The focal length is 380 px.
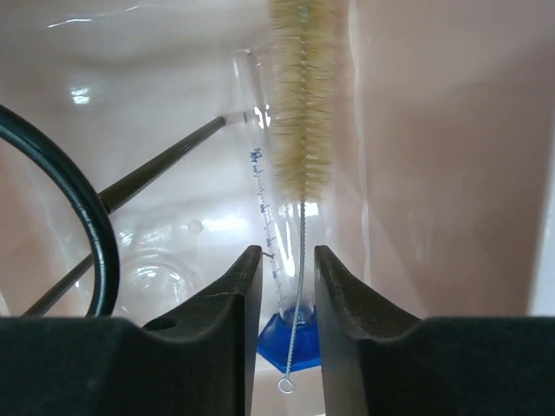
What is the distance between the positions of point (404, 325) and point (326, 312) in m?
0.031

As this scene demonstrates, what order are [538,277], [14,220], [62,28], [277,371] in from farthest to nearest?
[277,371], [14,220], [62,28], [538,277]

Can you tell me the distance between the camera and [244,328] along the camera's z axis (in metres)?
0.093

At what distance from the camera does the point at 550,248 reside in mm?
81

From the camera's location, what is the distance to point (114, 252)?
0.300 ft

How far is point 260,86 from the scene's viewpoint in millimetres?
200

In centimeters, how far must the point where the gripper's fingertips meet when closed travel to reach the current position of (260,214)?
7.9

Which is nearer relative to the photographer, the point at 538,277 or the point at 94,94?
the point at 538,277

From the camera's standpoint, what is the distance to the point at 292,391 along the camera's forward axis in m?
0.280

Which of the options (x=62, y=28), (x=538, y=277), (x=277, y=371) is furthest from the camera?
(x=277, y=371)

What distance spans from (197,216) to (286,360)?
9.8 cm

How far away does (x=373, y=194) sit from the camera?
0.733 ft

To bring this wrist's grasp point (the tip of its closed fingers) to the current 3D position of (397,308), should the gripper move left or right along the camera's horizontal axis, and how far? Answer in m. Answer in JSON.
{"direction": "right", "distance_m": 0.023}

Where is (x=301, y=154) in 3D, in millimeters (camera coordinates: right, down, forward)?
(11, -25, 177)

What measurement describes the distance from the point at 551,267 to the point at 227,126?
162 millimetres

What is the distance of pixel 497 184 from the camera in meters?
0.094

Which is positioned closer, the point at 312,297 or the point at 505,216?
the point at 505,216

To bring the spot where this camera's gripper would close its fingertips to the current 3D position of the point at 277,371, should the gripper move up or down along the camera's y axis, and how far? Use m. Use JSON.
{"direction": "down", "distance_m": 0.102}

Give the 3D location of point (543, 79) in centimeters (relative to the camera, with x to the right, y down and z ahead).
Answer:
(5.3, -2.6, 7.3)

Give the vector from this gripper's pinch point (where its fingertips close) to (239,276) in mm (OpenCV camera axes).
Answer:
(-15, 2, -41)

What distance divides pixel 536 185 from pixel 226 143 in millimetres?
157

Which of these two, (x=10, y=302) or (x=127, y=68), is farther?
(x=10, y=302)

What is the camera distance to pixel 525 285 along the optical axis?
0.087 metres

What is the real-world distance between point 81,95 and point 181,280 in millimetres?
116

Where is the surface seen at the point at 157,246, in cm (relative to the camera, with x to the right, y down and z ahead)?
(-7.1, 2.3, 22.5)

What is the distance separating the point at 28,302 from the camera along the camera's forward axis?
22.8 centimetres

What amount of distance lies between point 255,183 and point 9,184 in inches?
5.11
